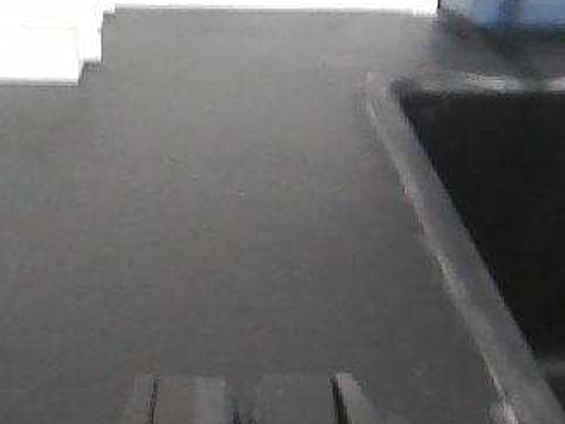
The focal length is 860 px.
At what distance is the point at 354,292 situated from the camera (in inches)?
17.51

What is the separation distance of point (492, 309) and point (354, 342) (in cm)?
7.8

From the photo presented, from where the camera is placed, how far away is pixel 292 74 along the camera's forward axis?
2.387 ft

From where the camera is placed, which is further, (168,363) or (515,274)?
(515,274)

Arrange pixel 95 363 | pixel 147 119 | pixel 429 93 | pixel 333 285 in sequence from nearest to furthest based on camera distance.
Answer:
pixel 95 363, pixel 333 285, pixel 147 119, pixel 429 93

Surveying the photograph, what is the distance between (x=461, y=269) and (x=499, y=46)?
1.344 ft

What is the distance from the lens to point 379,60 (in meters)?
0.77

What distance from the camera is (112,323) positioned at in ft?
1.34

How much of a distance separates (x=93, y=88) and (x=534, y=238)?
16.53 inches

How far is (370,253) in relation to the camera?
0.48 m

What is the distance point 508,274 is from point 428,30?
0.810ft

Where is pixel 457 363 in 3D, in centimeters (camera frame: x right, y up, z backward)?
(7.9, -6.9, -39.6)

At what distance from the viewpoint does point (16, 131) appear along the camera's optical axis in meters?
0.60

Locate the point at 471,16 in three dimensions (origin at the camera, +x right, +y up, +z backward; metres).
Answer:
(0.179, 0.186, -0.834)

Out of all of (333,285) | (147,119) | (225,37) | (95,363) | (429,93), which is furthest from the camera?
(225,37)

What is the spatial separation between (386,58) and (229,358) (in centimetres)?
45.0

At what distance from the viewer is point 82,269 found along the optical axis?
1.467 ft

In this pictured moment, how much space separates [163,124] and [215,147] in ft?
0.17

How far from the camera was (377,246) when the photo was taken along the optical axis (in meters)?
0.49

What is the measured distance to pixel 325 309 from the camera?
429 mm

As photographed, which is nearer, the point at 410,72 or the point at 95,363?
the point at 95,363

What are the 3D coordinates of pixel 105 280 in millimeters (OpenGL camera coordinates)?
(-91, -35, -440)
